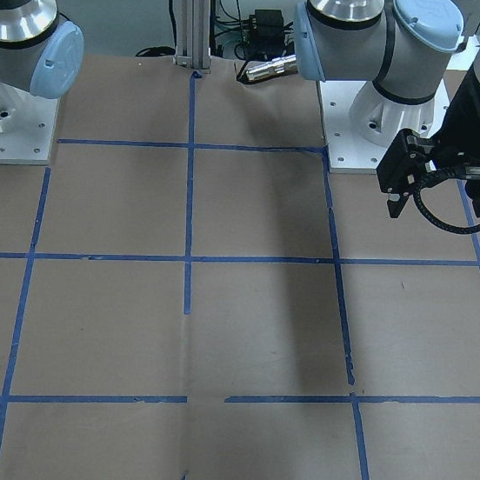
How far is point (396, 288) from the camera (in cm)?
96.0
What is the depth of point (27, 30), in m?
0.849
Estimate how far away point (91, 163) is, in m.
1.054
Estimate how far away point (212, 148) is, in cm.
109.3
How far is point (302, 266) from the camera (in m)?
0.978
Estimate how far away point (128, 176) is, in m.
1.044
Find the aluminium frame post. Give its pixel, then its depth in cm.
(193, 9), 109.0 cm
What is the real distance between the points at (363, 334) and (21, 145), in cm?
66.4
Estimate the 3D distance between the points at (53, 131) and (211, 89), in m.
0.309
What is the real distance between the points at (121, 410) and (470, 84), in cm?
58.9
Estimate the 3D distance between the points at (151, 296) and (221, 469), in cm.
28.9
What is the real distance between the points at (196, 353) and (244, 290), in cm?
13.1
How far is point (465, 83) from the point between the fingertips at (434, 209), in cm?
16.3
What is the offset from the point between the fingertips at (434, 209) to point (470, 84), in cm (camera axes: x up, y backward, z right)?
7.4, 14.7, -2.0
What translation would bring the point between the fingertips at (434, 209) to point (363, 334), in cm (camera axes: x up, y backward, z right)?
-14.1, -29.2, -1.2
